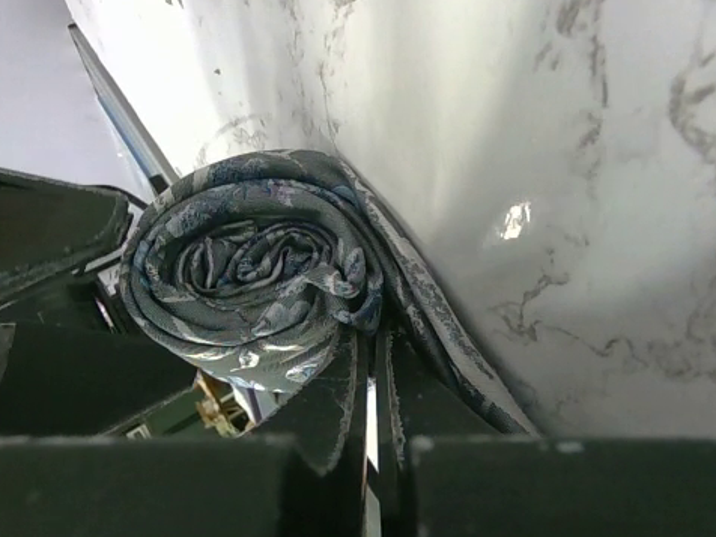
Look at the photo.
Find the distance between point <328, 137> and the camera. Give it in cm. 13.9 centimeters
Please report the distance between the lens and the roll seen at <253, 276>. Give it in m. 0.135 meters
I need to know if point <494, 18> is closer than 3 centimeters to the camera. No
